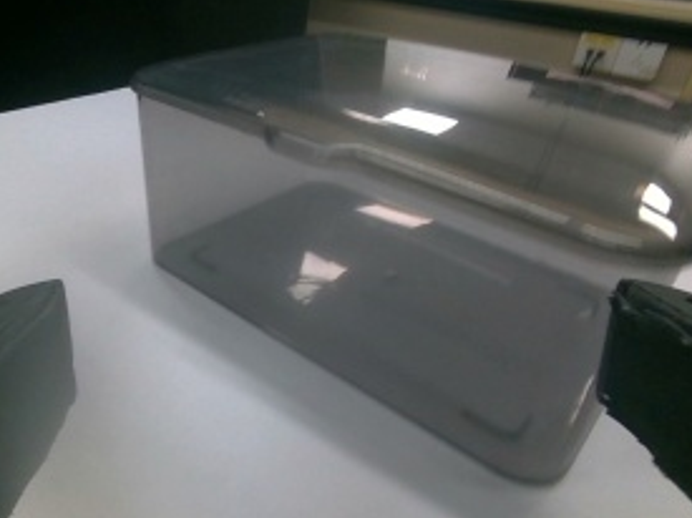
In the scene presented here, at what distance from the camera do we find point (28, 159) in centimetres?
39.0

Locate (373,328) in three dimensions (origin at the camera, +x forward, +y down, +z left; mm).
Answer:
(210, 26, -10)

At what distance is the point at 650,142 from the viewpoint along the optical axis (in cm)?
20.9

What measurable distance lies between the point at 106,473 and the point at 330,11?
5.424 ft

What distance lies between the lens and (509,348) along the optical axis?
0.587 feet

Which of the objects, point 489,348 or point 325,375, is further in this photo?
point 325,375

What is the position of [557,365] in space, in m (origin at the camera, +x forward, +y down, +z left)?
(0.173, 0.032, -0.063)

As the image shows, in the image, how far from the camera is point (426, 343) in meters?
0.198

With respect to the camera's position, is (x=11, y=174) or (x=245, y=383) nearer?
(x=245, y=383)

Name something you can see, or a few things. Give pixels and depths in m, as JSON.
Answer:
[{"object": "box", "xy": [431, 237], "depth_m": 0.179}]

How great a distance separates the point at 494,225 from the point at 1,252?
0.263 meters

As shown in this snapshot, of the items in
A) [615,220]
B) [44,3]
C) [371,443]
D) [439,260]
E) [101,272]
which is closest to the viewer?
[615,220]

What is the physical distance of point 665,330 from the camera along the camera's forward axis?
0.080 m

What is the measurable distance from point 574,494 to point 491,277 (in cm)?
8.9

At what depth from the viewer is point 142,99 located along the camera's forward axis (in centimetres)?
24.3

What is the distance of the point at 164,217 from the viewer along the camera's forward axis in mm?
268

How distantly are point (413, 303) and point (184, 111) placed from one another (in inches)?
4.88

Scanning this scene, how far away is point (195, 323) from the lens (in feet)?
0.830
